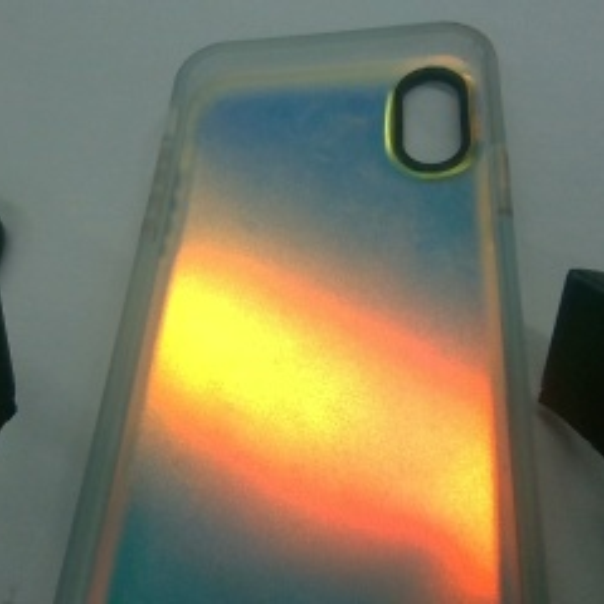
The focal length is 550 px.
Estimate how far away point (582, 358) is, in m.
0.076
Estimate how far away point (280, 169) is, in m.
0.130
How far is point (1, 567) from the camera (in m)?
0.100
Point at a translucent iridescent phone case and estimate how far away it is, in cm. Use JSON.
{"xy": [308, 476], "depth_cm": 9.8}
